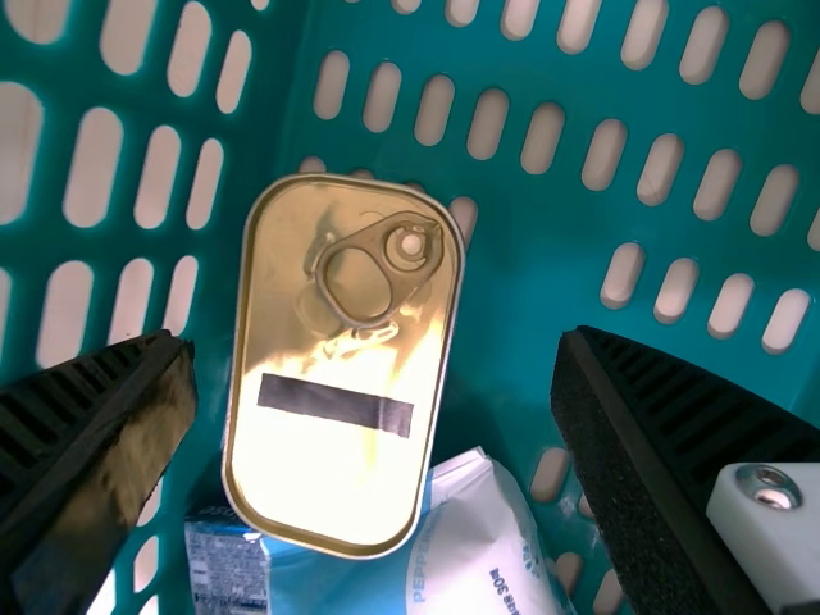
> Estimate the physical length of the gold tin from the picture. Measure in cm. A rough figure will do.
10
> Find the depth of the gold tin. Measure in cm. A rough figure will do.
13
> What's the gold tin's width? Measure in cm. A rough figure will do.
6
